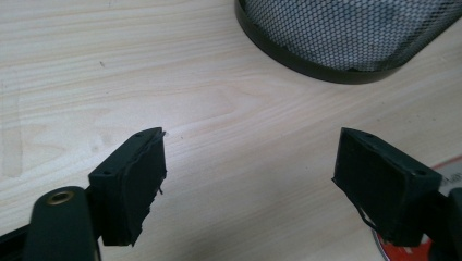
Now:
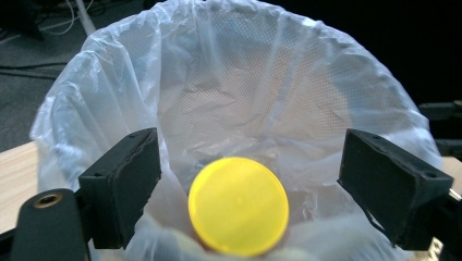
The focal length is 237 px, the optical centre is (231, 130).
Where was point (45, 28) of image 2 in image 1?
out of view
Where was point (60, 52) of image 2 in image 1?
out of view
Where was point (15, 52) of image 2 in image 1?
out of view
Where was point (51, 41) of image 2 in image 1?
out of view
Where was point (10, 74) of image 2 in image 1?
out of view
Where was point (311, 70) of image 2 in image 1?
out of view
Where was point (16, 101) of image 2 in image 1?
out of view
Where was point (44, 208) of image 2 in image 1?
on the gripper
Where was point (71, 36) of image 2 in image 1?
out of view
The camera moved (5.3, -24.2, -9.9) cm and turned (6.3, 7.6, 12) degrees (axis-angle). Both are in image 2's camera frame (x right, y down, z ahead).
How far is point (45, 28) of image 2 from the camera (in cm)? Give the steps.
Match in image 1: out of view, so can't triangulate
Depth ≈ 164.9 cm
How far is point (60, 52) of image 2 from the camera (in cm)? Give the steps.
Match in image 1: out of view, so can't triangulate
Depth ≈ 152.1 cm
